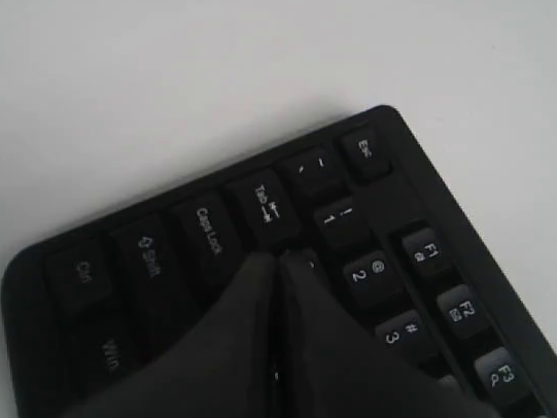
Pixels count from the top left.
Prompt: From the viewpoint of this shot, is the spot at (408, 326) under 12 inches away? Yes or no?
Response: yes

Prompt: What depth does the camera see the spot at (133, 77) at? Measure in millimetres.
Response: I'd estimate 194 millimetres.

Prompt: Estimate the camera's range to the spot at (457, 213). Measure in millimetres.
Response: It's about 165 millimetres away.

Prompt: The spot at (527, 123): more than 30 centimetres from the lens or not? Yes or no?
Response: no

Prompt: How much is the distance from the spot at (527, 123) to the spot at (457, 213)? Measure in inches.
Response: ~2.6 inches

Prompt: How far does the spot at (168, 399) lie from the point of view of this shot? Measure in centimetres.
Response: It's 6.0 centimetres away.

